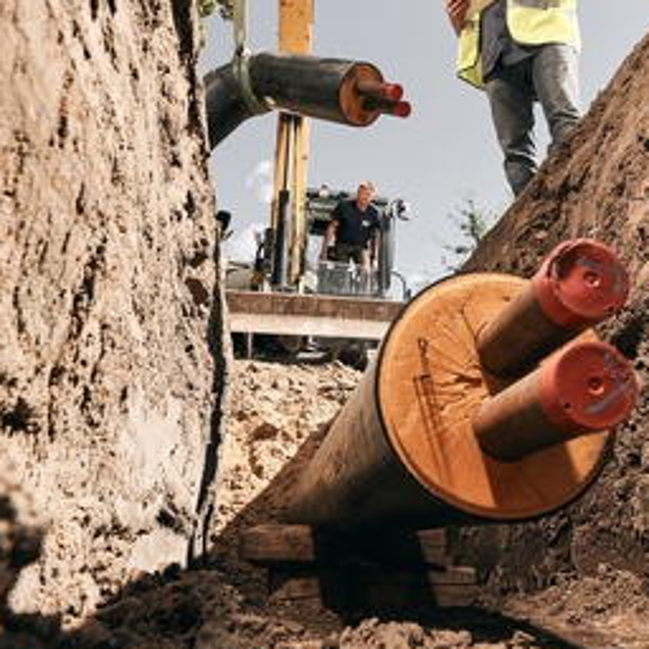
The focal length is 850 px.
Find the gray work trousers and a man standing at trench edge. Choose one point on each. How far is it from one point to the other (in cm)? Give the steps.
Gray work trousers: pixel (523, 100), depth ≈ 422.2 cm
Man standing at trench edge: pixel (523, 31), depth ≈ 399.3 cm
Difference in the image plane ≈ 27.9 cm
Depth difference = 422.2 − 399.3 = 22.9 cm
Total distance = √(difference in the image plane² + depth difference²) = √(27.9² + 22.9²) = 36.1 cm
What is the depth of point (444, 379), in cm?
200.0
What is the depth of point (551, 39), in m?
3.96
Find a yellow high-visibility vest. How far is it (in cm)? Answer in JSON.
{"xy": [523, 11], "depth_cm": 399.6}
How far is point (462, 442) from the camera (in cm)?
194.9
